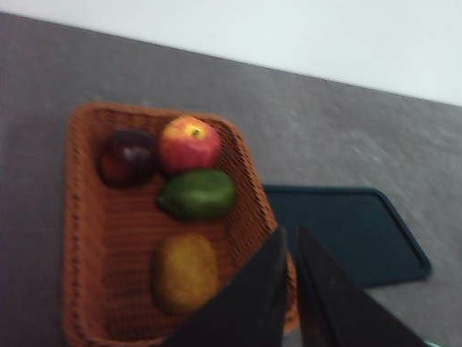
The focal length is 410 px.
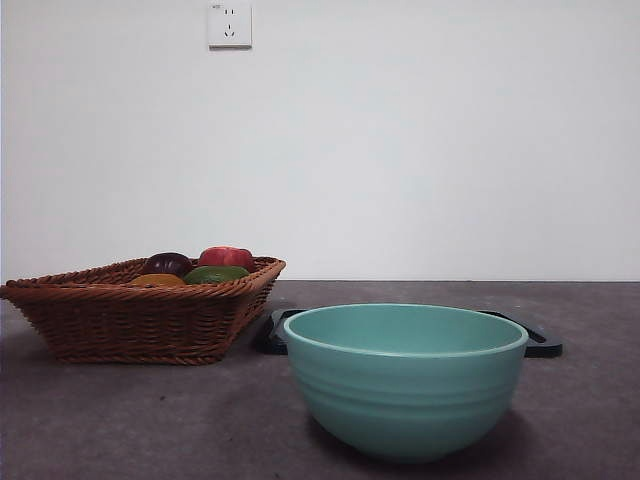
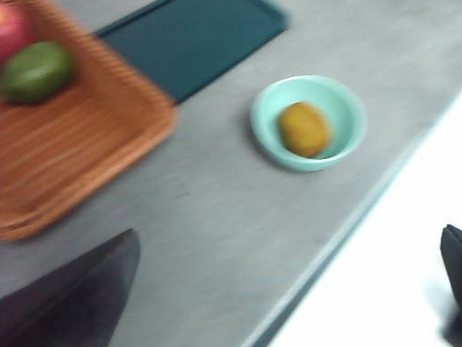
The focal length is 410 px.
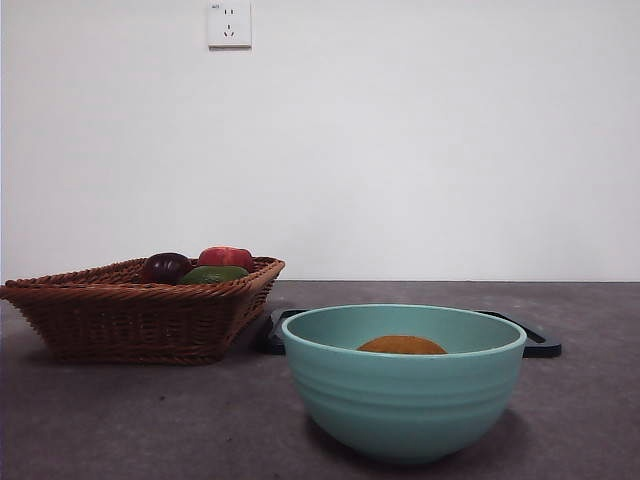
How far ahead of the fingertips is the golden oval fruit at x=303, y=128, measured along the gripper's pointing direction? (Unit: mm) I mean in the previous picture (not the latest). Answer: 326 mm.
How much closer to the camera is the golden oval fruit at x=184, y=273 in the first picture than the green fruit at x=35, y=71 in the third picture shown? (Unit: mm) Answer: 81 mm.
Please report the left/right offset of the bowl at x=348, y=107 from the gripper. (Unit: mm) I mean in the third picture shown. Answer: Right by 67 mm.
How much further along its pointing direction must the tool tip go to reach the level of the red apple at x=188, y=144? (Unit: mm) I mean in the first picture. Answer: 322 mm.
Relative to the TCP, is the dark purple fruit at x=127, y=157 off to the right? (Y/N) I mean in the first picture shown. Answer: N.
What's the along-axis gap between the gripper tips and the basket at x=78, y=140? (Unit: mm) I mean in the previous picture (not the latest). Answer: 312 mm.
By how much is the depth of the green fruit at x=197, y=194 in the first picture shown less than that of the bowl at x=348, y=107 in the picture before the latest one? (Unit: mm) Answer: 65 mm.
